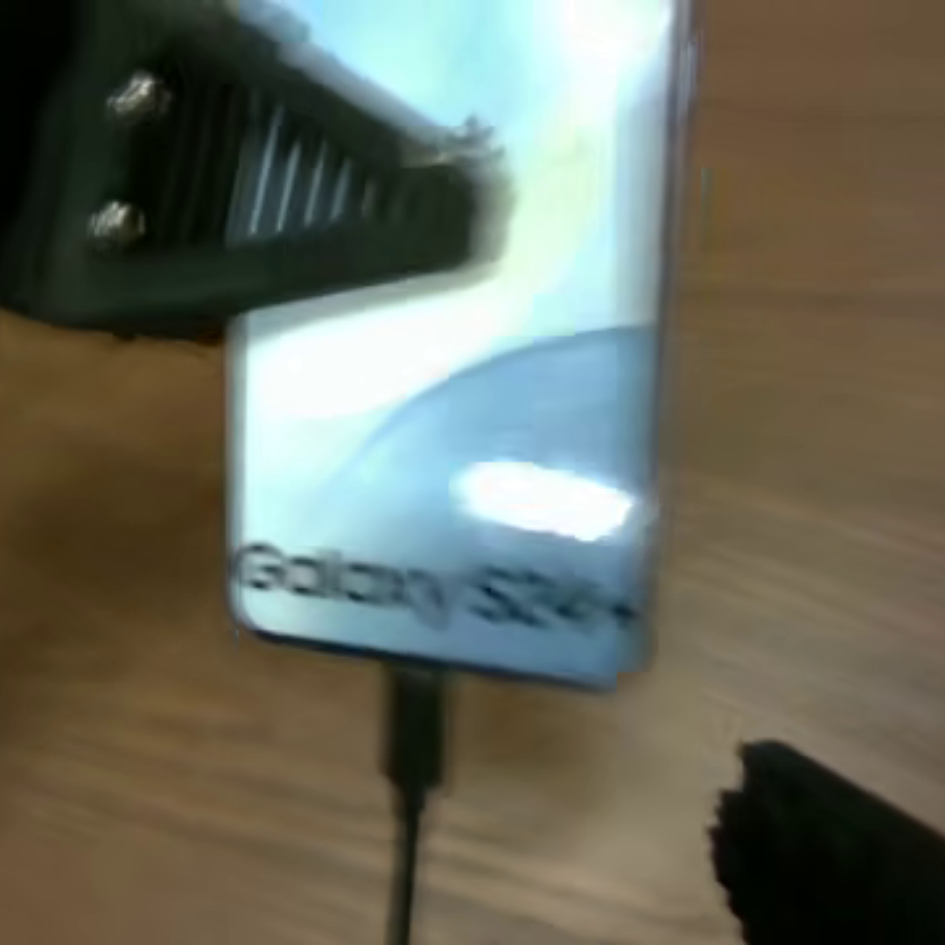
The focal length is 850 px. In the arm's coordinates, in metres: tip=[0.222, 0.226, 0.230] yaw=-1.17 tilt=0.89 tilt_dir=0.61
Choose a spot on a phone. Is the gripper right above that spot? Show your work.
Phone: at (444, 395)
Where the gripper would land: (523, 838)
Error right in the image ≈ 0.009 m, ignoring height (the point only appears left of the landing spot because of the viewpoint)
Error up in the image ≈ 0.059 m
Image right, in the arm's axes = (cos(yaw), sin(yaw)) = (cos(-1.17), sin(-1.17)) = (0.390, -0.921)
Image up, in the arm's axes = (-sin(yaw), cos(yaw)) = (0.921, 0.390)
Move = error right × image right + error up × image up = 0.009 × (0.390, -0.921) + 0.059 × (0.921, 0.390) = (0.058, 0.015) m
New position = tip + move = (0.222, 0.226) + (0.058, 0.015) = (0.280, 0.241) m
Length of the move = √(0.058² + 0.015²) = 0.060 m
Lined up (within 0.02 m)? 0.060 ≥ 0.02, so no
